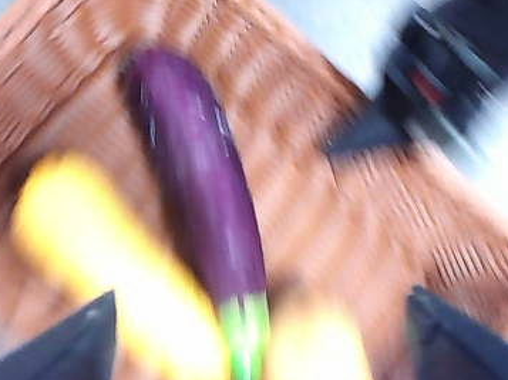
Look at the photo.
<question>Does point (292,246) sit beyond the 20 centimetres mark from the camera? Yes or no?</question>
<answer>yes</answer>
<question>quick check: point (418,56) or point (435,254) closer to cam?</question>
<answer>point (418,56)</answer>
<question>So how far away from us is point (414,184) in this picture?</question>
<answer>37.0 centimetres</answer>
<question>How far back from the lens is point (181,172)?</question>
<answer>33.8 centimetres</answer>
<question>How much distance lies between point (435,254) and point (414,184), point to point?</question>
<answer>6.1 centimetres</answer>
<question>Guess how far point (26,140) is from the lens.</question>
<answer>35.8 centimetres</answer>
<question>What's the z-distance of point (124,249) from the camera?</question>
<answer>31.5 centimetres</answer>
